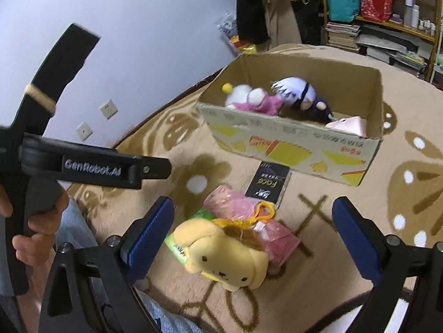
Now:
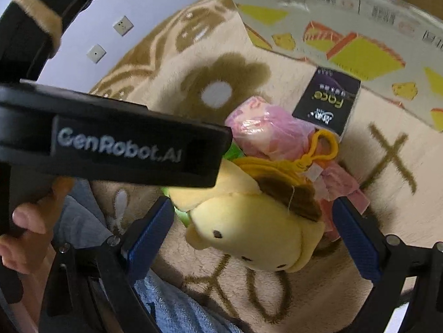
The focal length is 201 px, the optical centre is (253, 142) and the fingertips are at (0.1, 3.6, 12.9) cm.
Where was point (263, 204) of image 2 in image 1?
[227, 240]
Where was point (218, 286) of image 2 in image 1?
[206, 308]
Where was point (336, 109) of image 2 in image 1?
[272, 188]
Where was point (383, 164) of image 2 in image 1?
[309, 217]
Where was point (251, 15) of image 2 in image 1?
[217, 130]
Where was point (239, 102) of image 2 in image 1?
[212, 189]
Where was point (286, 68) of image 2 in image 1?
[242, 164]
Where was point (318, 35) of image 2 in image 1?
[257, 142]
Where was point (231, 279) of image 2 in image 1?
[215, 300]
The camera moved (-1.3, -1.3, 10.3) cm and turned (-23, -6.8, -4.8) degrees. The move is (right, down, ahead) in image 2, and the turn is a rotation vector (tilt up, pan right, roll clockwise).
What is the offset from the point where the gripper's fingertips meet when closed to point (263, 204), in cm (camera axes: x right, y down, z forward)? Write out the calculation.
In image 1: (227, 240)
Lens distortion: too large to triangulate
Depth: about 9.8 cm
Right of the camera = (x - centre x) * depth / focal length = (263 - 253) * 9.8 / 201 = 0.5 cm
Down from the camera = (y - centre y) * depth / focal length = (204 - 142) * 9.8 / 201 = 3.0 cm
From the fingertips = (right, down, depth) - fingertips = (0.5, 3.0, 9.8) - (0.1, 3.6, 12.9) = (0.4, -0.6, -3.1) cm
Between the fingers? maybe
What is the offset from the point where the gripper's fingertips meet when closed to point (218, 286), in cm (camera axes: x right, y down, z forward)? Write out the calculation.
In image 1: (206, 308)
Lens distortion: too large to triangulate
Depth: about 13.4 cm
Right of the camera: about -2.9 cm
Down from the camera: about 12.1 cm
From the fingertips = (right, down, depth) - fingertips = (-2.9, 12.1, 13.4) - (0.1, 3.6, 12.9) = (-3.0, 8.5, 0.5) cm
Between the fingers? no
